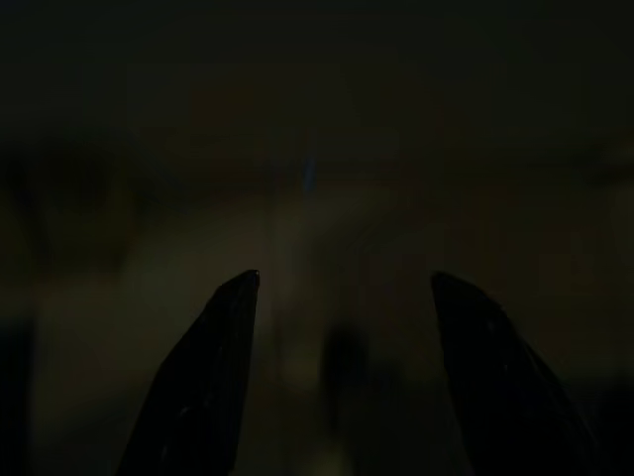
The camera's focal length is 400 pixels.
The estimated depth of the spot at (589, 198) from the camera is 88 centimetres.
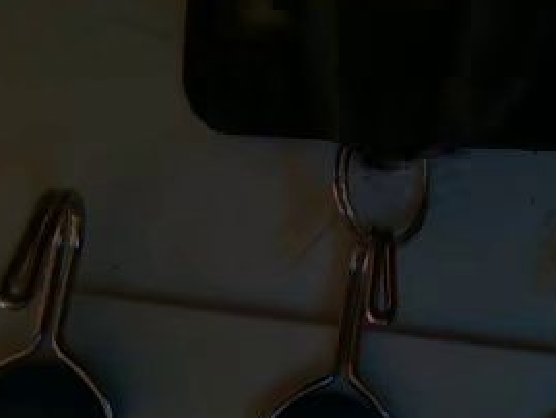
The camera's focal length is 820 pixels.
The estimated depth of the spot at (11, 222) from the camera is 12 centimetres.
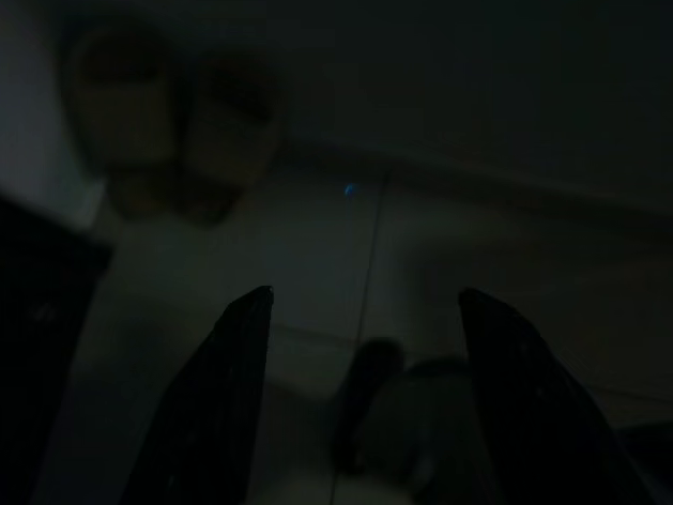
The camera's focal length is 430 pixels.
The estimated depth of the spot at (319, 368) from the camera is 60 centimetres.
